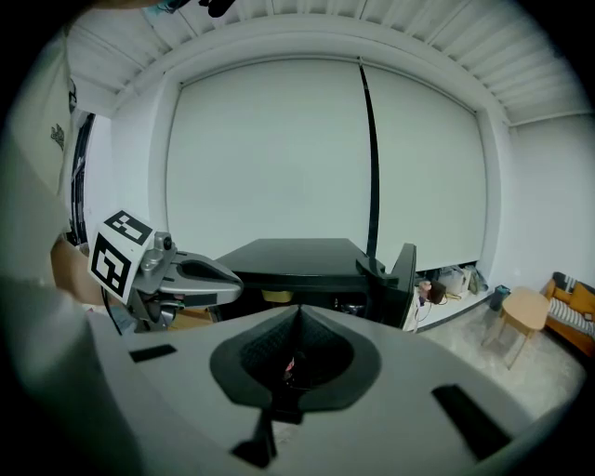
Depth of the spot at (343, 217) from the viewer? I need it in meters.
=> It's about 1.033 meters away.
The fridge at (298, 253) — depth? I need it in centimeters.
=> Maybe 38.5 centimeters.
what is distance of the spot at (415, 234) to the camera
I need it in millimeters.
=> Roughly 1032 millimeters.
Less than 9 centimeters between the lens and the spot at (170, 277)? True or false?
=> false
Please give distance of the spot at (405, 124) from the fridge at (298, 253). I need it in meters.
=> I'd say 1.475 meters.
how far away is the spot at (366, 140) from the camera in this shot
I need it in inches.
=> Roughly 36.1 inches.
